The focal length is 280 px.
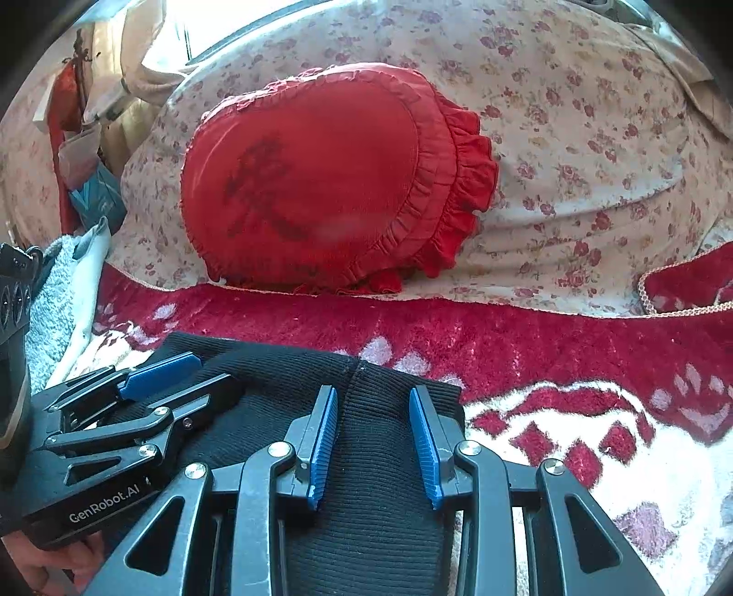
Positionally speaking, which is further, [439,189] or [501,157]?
[501,157]

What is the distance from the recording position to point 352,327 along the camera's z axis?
21.3cm

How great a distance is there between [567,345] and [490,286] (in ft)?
0.518

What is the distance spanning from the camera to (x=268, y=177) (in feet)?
0.839

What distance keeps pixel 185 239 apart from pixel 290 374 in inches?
19.94

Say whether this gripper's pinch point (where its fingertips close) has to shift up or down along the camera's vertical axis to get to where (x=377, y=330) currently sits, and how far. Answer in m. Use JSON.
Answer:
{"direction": "up", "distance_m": 0.032}

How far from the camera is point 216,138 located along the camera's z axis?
25.9cm

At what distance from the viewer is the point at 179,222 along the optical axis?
18.17 inches

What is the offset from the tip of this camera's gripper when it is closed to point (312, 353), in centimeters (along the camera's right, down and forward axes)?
(-2.9, -2.2, 0.8)

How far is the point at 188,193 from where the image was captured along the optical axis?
0.299m

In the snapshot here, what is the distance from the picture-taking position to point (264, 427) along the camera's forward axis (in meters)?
0.119

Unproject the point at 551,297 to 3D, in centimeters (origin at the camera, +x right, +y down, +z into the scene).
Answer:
(21.5, -3.1, 28.1)

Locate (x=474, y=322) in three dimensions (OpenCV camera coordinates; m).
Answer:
(0.077, -0.001, 0.193)

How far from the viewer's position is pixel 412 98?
205 mm

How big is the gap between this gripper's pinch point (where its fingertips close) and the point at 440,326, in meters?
0.087

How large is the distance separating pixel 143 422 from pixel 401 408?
0.366 ft

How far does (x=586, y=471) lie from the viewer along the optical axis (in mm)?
90

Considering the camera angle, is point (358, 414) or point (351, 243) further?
point (351, 243)

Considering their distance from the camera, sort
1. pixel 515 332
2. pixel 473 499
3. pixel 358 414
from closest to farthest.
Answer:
pixel 473 499, pixel 358 414, pixel 515 332

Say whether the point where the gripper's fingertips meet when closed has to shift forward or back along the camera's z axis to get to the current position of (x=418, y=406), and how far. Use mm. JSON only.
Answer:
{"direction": "back", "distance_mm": 27}

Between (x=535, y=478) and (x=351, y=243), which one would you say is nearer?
(x=535, y=478)

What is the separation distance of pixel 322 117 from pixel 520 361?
0.276 metres

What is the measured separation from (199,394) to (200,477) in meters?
0.065

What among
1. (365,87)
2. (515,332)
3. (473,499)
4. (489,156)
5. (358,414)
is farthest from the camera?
(489,156)

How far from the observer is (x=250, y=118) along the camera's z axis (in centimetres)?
23.9

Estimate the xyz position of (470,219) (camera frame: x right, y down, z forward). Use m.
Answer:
(0.111, -0.114, 0.279)

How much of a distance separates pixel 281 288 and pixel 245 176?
0.137 metres
